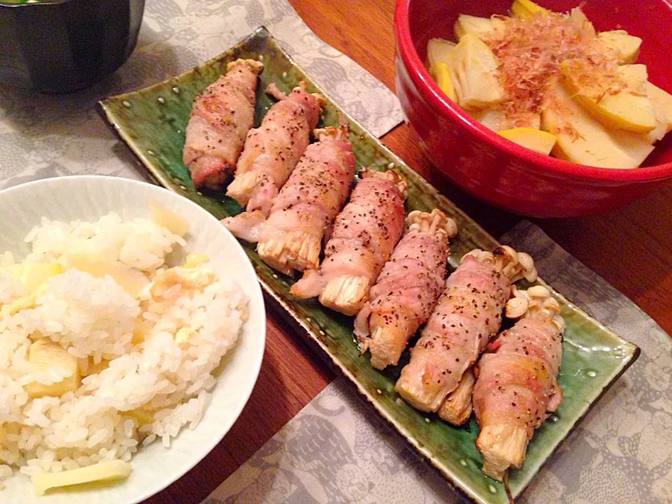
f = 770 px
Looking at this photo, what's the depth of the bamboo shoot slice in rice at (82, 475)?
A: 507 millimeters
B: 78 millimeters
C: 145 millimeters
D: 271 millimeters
D: 271 millimeters
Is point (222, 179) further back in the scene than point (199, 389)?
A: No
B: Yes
B: Yes
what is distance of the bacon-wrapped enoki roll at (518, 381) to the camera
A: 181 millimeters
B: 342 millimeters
B: 342 millimeters
